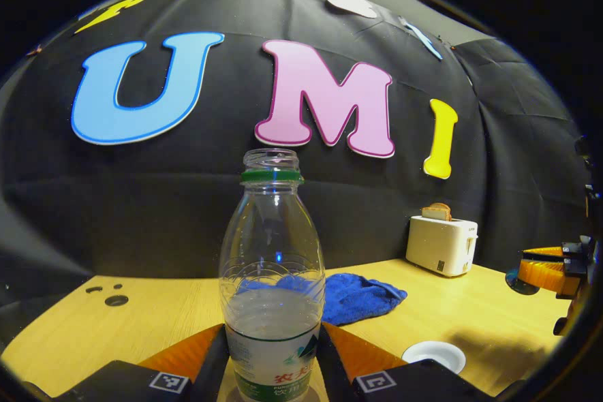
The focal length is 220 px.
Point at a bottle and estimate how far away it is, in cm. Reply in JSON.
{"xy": [270, 270], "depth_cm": 9.3}
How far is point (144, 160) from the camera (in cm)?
33.4
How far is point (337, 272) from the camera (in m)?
0.53
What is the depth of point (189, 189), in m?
0.38
